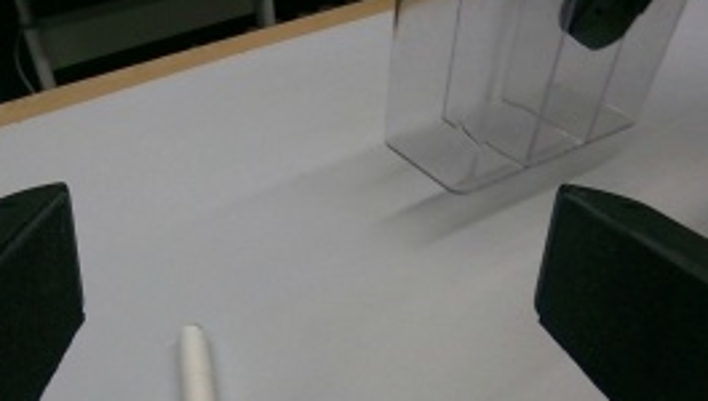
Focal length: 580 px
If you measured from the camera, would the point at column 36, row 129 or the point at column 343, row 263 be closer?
the point at column 343, row 263
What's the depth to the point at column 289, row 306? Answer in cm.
26.6 cm
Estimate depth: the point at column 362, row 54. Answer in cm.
51.7 cm
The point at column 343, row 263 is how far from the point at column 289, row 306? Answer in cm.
3.9 cm
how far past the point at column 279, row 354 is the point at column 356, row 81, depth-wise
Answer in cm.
23.1 cm
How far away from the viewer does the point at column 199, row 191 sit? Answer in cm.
34.7 cm
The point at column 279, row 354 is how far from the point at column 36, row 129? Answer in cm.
30.1 cm
